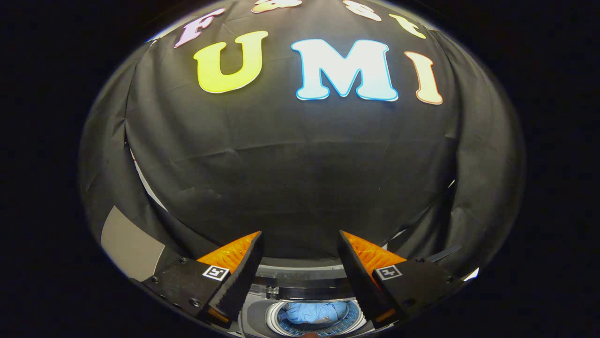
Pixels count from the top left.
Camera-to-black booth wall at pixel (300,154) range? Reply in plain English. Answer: 56.6 cm.
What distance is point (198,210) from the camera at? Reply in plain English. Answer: Roughly 64.8 cm from the viewpoint.
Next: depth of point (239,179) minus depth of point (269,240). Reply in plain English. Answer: Approximately -19.2 cm.
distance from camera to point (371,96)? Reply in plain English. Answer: The camera is 41.8 cm from point (371,96).
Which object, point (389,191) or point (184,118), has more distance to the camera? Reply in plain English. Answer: Point (389,191).
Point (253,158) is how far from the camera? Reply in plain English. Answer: About 58.0 cm.
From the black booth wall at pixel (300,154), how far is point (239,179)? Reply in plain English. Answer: Straight line: 29.0 cm.
